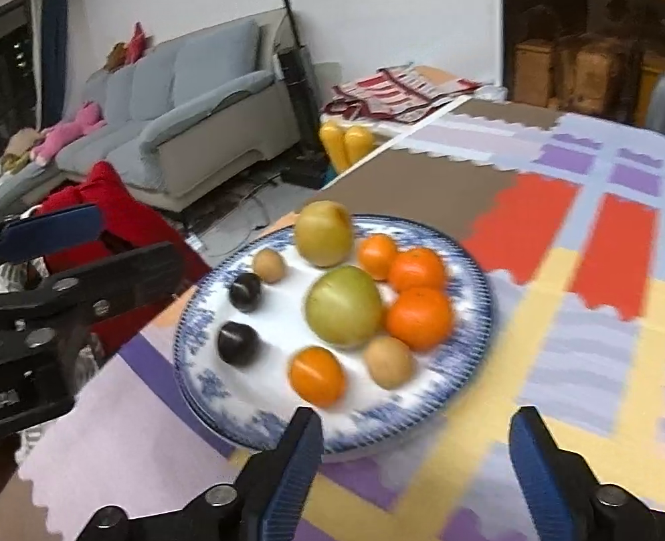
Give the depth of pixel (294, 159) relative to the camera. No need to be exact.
Pixel (294, 159) sits about 213 cm away.
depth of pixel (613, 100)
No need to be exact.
Pixel (613, 100) sits about 99 cm away.
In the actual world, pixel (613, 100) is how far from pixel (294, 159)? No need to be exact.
That's roughly 155 cm.
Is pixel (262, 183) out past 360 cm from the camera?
no
